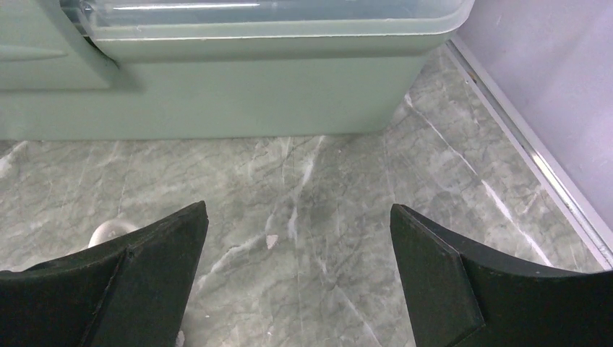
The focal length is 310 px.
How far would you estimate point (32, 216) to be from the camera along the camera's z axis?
20.9 cm

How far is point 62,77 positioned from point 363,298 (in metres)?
0.197

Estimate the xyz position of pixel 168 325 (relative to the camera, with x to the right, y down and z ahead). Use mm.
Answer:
(-51, 54, 109)

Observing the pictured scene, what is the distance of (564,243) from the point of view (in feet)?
0.676

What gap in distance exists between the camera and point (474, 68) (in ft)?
0.952

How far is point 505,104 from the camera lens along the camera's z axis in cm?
27.0

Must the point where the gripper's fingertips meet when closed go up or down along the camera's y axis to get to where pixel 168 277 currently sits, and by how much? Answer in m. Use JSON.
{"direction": "down", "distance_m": 0.019}

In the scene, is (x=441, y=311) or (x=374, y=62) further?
(x=374, y=62)

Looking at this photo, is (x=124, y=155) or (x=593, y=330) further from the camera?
(x=124, y=155)

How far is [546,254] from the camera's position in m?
0.203

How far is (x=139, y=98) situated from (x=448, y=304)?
0.183 meters

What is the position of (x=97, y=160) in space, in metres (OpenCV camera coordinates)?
(-0.158, -0.009, 0.229)

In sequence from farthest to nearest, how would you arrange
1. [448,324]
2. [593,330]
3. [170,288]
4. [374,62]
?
[374,62] → [170,288] → [448,324] → [593,330]

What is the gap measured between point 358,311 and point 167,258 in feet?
0.399

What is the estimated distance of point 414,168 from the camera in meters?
0.230

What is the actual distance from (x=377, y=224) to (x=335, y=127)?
7.3cm

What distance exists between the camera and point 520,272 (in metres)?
0.064

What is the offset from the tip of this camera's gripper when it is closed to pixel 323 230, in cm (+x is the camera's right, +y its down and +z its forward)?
(1.3, 2.0, 5.8)

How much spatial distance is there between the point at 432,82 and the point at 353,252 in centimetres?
16.3

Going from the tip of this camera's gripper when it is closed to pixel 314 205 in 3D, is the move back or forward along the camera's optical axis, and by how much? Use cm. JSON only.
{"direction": "forward", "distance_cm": 6.6}

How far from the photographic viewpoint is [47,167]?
226 mm

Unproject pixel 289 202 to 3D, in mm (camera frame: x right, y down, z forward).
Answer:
(-16, 21, 216)

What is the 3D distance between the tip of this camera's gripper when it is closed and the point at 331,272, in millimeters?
66

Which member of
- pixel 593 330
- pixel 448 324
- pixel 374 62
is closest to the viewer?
pixel 593 330

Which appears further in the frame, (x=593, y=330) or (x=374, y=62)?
(x=374, y=62)

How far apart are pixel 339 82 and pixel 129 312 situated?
14.1 centimetres

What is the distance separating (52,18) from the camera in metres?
0.116
